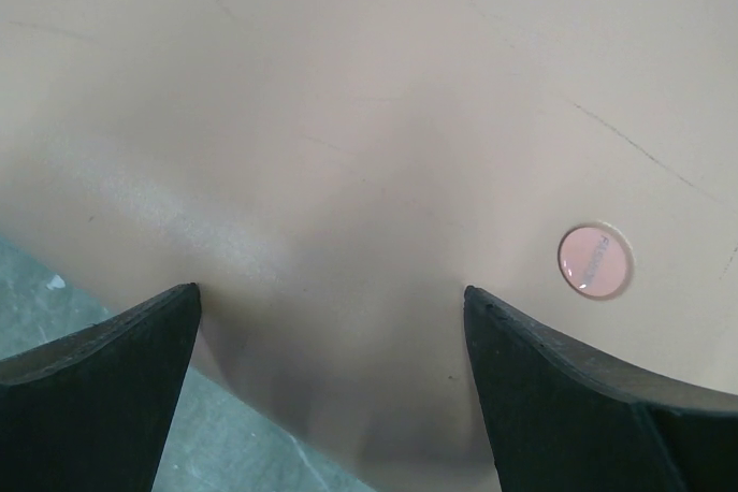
Input: What lateral correction lines the TCP up with the round badge? In inches, please.
Output: right: 3.6
Input: How far away does the round badge sit from the point where this was shot? In inches, please. Number only.
Output: 6.3
